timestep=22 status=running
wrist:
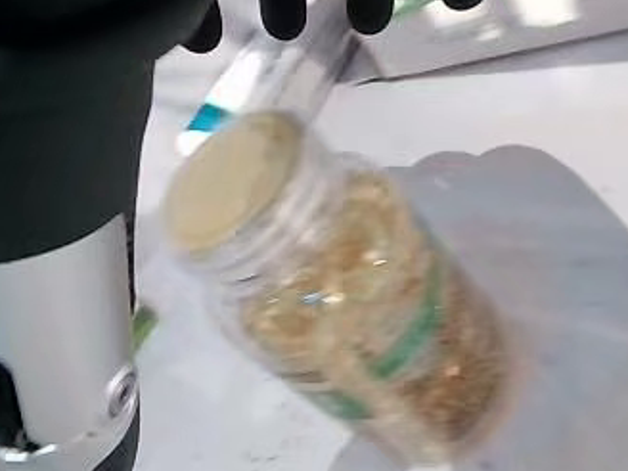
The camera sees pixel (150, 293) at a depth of 11 inches.
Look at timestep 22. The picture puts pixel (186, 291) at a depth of 10 inches.
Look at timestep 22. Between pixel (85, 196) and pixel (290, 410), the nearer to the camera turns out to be pixel (85, 196).
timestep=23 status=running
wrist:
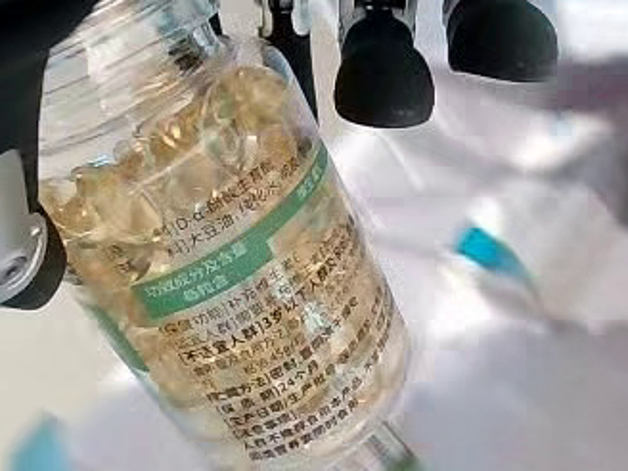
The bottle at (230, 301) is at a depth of 4 inches.
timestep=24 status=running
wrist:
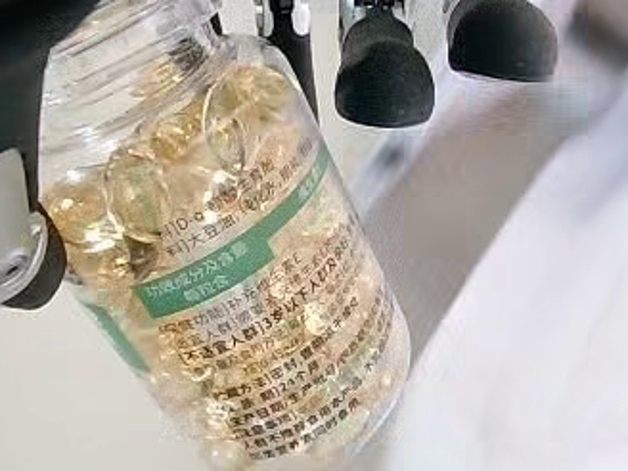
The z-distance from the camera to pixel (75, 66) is 3 inches.
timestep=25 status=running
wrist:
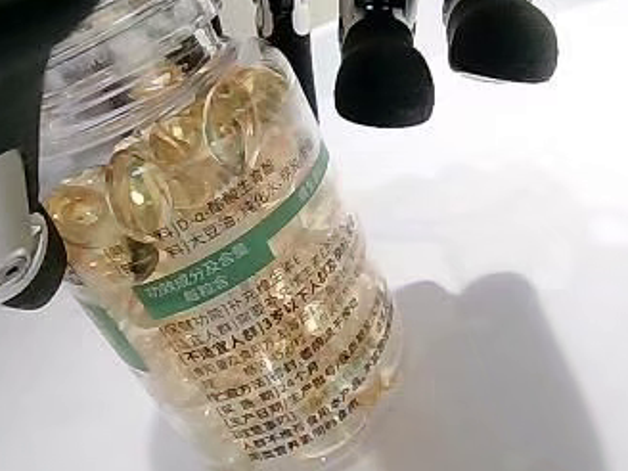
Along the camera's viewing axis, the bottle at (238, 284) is 4 inches out.
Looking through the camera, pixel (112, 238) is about 4 inches away.
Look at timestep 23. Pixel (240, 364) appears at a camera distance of 4 inches.
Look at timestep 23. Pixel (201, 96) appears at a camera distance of 3 inches.
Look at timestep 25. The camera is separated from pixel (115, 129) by 3 inches.
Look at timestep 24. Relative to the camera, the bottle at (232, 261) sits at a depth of 4 inches.
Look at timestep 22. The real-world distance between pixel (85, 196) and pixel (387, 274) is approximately 3 inches.
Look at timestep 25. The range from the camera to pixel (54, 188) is 4 inches.
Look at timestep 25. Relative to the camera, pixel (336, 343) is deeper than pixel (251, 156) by 1 inch.
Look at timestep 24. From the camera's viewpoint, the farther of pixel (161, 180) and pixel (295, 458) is pixel (295, 458).
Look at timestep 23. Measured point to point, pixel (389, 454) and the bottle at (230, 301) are 7 inches apart.
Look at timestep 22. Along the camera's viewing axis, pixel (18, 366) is 3 inches out.
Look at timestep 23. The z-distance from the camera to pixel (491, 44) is 4 inches.
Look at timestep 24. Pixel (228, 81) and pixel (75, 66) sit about 1 inch from each other.
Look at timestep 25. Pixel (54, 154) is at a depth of 4 inches.
